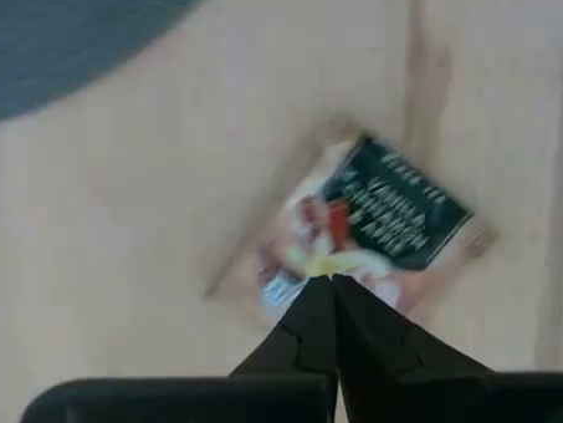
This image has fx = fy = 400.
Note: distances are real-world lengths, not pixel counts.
**Question:** What distance is there between pixel (398, 9) and pixel (204, 372)?
**Answer:** 14.0cm

**Question:** Would pixel (320, 324) be farther from the viewpoint than pixel (245, 164)?
**Answer:** No

**Question:** Checking: how far is pixel (204, 372) from my camera right now?
**Answer:** 15.0cm

**Question:** What distance is pixel (214, 340) from the camera at?
**Answer:** 14.7cm

**Question:** Which one's nearer, pixel (398, 9) or pixel (14, 362)?
**Answer:** Pixel (398, 9)

**Question:** Camera-to-pixel (526, 67) range?
**Answer:** 11.9cm

**Question:** Checking: how far is pixel (526, 67) from pixel (14, 362)?
**Answer:** 21.0cm

